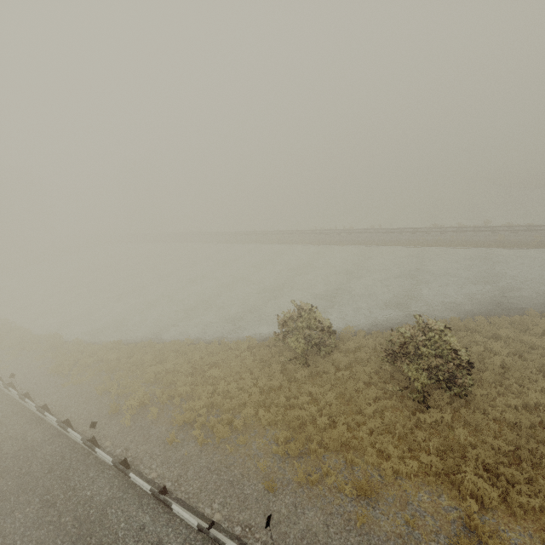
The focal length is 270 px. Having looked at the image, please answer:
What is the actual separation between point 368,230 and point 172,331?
1029 inches

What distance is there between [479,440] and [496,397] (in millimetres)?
2350

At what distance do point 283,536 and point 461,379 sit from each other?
7.97 m

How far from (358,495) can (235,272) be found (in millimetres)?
24232

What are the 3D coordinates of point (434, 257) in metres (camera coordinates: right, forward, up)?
(15.09, 25.34, 1.39)

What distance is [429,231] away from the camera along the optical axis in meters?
29.6

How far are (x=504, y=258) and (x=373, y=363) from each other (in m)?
18.5

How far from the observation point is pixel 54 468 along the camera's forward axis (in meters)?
10.3

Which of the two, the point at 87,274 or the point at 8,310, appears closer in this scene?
the point at 8,310

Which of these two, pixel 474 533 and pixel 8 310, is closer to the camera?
pixel 474 533

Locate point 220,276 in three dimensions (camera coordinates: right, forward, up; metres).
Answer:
(-5.65, 29.88, -0.42)

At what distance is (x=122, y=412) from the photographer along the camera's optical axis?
12.7m

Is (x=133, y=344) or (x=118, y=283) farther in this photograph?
(x=118, y=283)

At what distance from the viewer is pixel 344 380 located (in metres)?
12.6

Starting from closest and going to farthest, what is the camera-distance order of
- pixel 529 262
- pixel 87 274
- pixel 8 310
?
pixel 529 262
pixel 8 310
pixel 87 274

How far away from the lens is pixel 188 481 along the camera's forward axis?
9312 millimetres

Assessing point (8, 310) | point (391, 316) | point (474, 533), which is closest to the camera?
point (474, 533)

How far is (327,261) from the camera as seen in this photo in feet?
94.7

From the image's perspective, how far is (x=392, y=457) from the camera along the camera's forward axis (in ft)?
29.9
